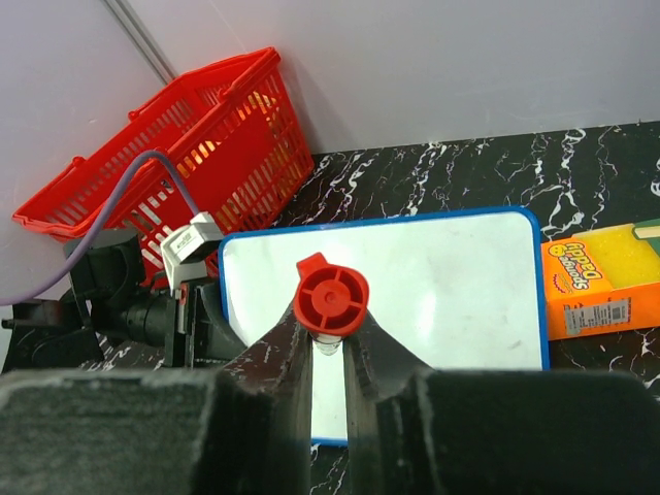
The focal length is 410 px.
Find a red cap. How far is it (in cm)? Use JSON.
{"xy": [331, 298], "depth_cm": 10.1}
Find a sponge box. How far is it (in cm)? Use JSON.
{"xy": [601, 273], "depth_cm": 34.9}
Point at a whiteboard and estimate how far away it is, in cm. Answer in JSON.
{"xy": [455, 278], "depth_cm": 33.9}
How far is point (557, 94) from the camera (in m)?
0.562
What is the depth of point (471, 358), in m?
0.334
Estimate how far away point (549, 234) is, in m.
0.484
